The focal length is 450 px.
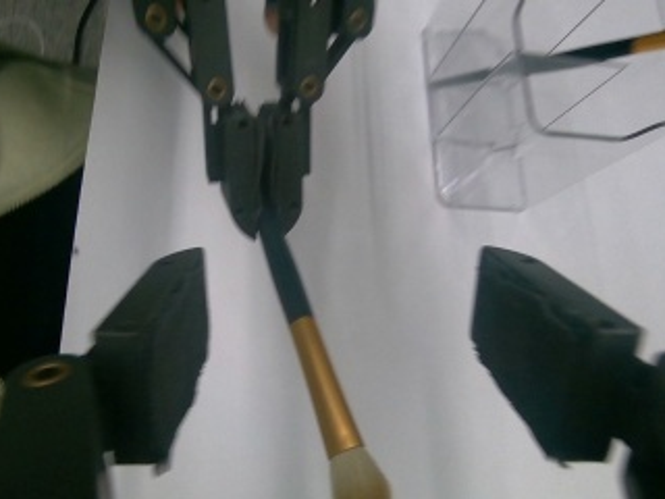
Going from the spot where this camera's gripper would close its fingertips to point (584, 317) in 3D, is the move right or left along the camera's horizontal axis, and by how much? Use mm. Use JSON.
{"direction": "right", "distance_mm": 38}

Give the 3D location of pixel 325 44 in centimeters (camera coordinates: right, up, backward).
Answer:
(-0.2, 5.9, -13.0)

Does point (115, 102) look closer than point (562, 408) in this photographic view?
No

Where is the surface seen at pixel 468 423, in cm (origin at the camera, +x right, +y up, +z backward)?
(7.1, -9.1, -24.1)

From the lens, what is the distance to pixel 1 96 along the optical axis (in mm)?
285

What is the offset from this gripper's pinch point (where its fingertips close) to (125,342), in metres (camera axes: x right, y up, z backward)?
(-0.031, -0.007, 0.049)

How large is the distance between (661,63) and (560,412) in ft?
0.645

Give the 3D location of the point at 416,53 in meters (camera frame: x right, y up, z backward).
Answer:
(0.054, 0.127, -0.296)

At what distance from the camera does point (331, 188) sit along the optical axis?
0.841ft

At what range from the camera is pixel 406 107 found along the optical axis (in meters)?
0.283

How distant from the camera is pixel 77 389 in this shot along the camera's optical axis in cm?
6.0

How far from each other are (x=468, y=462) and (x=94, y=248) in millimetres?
218

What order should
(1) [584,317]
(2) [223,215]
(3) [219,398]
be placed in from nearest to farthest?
(1) [584,317], (3) [219,398], (2) [223,215]

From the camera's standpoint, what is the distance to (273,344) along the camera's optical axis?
0.743 ft

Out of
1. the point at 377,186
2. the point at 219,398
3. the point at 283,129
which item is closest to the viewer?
the point at 283,129

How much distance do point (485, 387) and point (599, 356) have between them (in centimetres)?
19.4

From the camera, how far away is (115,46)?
24.6 cm

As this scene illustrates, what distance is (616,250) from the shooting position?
0.292 metres

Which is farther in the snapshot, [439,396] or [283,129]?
[439,396]

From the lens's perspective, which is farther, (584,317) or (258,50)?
(258,50)

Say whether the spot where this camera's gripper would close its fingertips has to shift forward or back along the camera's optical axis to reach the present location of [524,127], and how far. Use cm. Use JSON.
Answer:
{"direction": "forward", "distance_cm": 8.0}

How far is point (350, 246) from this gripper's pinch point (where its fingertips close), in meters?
0.138

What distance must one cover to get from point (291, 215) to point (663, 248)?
0.271m

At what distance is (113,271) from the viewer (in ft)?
0.709

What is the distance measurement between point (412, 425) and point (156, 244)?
0.523 feet

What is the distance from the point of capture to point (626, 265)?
291mm

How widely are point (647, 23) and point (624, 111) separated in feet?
0.130
